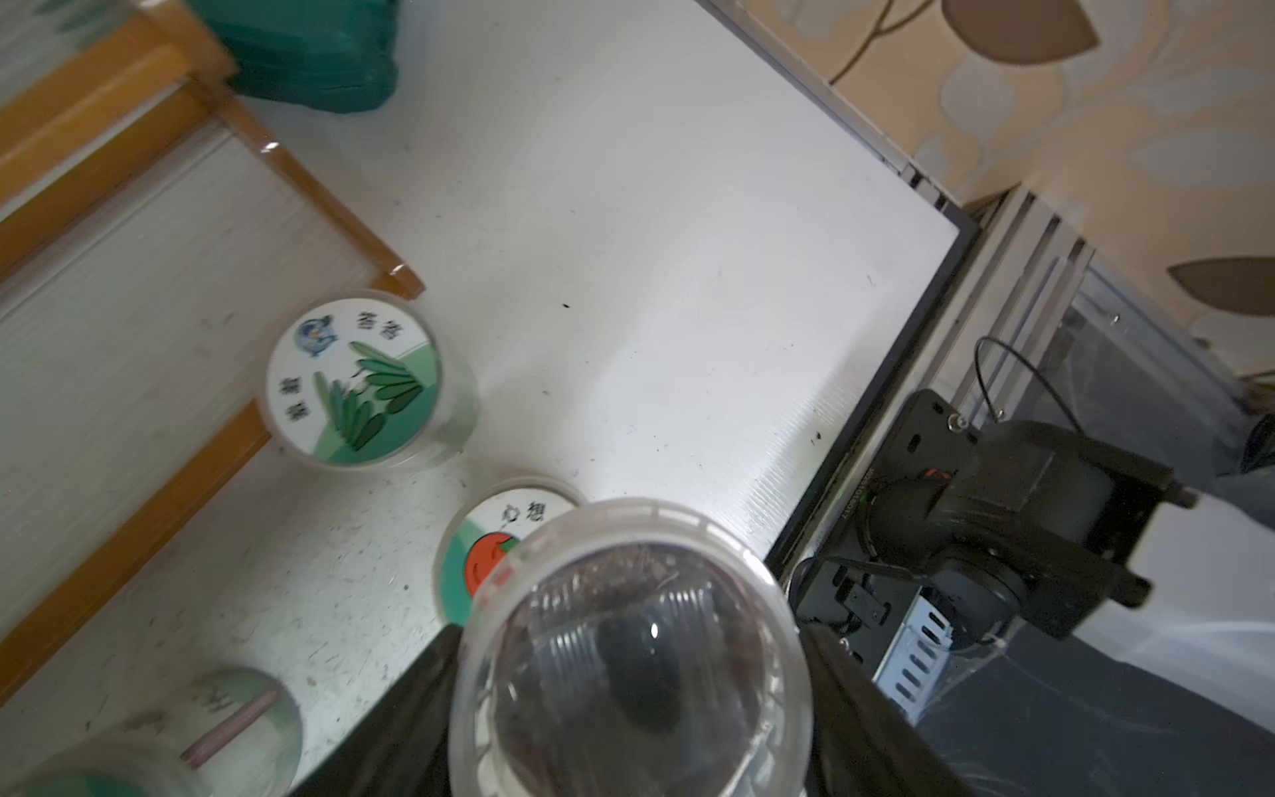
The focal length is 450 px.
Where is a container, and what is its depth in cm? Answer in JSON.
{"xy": [365, 400], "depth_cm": 20.9}
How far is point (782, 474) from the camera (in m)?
0.324
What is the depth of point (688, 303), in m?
0.333
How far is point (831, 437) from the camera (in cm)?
33.4
